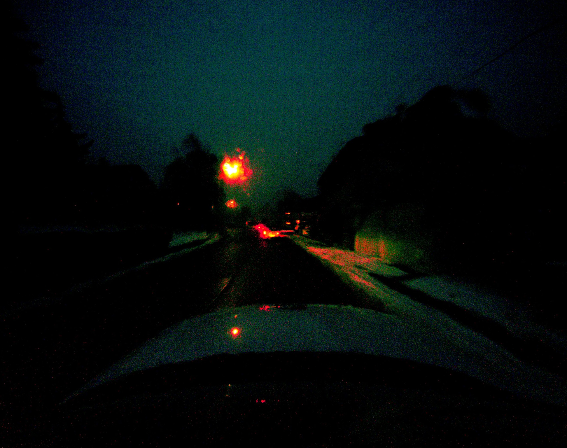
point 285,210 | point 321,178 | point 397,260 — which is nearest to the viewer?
point 397,260

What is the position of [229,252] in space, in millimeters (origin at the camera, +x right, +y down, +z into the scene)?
(-3243, 1654, 11911)

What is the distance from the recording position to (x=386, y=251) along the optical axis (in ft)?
27.6

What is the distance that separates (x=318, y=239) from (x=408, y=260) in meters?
10.7

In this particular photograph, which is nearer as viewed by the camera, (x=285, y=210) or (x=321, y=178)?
(x=321, y=178)

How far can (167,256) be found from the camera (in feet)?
30.3

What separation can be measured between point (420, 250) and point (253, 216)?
6849cm

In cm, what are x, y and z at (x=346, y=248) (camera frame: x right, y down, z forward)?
(322, 137, 1153)

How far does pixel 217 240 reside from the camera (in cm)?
1868

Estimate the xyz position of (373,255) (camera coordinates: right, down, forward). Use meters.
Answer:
(3.66, 1.39, 9.00)

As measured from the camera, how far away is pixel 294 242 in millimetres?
17246

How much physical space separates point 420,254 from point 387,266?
1.07 metres

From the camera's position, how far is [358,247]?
1118 cm

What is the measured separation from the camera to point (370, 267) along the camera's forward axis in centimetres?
720

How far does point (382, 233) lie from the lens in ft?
28.3

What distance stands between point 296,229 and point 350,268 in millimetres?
22645

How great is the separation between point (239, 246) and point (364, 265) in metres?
9.25

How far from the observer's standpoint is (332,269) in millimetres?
6912

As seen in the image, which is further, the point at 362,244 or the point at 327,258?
the point at 362,244

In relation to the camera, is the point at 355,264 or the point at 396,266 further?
the point at 355,264

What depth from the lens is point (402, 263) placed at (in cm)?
739

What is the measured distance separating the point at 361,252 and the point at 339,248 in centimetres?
209

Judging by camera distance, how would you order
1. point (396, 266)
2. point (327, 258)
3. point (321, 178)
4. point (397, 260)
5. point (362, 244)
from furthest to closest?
point (321, 178), point (362, 244), point (327, 258), point (397, 260), point (396, 266)
